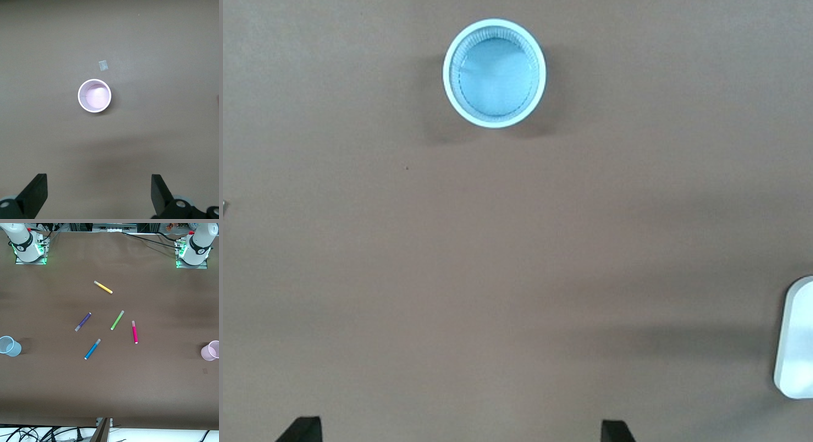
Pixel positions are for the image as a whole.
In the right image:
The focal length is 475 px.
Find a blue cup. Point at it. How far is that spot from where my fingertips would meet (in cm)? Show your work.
Where the fingertips would meet: at (467, 430), depth ≈ 16.4 cm
Blue cup: at (495, 72), depth ≈ 49.9 cm
Forward = object depth − fingertip depth = 49.9 − 16.4 = 33.5 cm
Right of the fingertips ≈ 0.8 cm
Down from the fingertips ≈ -25.7 cm
Distance = √(forward² + right² + down²) = √(33.5² + 0.8² + (-25.7)²) = 42.2 cm
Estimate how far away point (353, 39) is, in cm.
49.3
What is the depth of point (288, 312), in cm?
59.5
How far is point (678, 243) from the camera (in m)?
0.561
